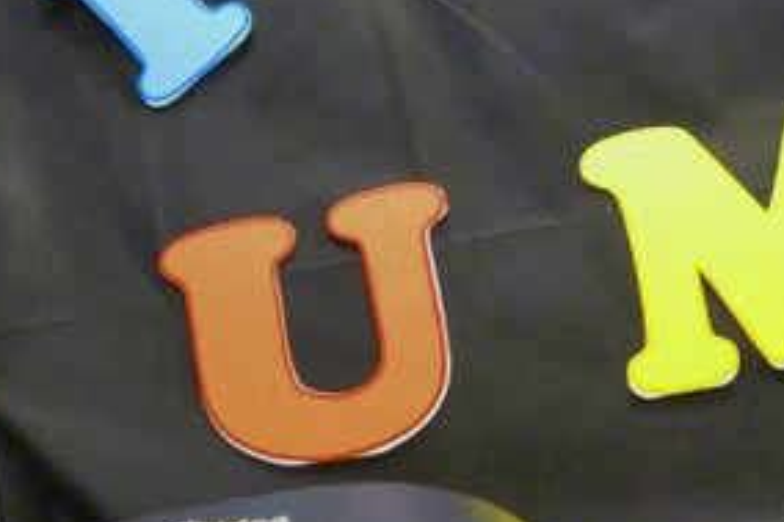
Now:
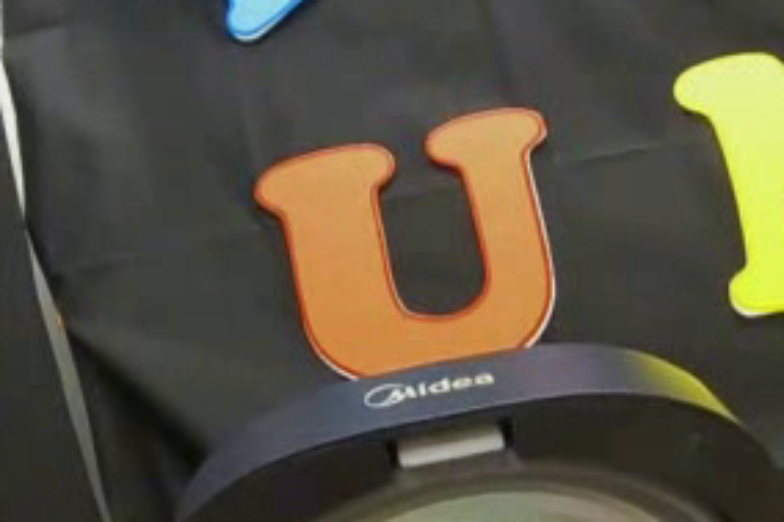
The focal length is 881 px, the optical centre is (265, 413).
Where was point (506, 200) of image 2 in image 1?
[405, 277]
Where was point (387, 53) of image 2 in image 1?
[294, 124]
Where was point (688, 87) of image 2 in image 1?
[595, 162]
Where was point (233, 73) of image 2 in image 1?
[142, 139]
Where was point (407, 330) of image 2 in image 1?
[302, 407]
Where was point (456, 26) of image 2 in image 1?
[365, 96]
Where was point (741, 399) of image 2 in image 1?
[633, 477]
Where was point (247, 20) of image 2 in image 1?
[158, 86]
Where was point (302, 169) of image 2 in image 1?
[205, 242]
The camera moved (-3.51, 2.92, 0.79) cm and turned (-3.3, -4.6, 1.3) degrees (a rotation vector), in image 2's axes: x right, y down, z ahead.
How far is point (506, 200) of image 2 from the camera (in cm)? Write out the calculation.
Match in image 1: (405, 277)
Lens distortion: too large to triangulate
Depth ≈ 81.2 cm
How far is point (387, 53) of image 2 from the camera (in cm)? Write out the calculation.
Match in image 1: (294, 124)
Lens distortion: too large to triangulate
Depth ≈ 85.2 cm
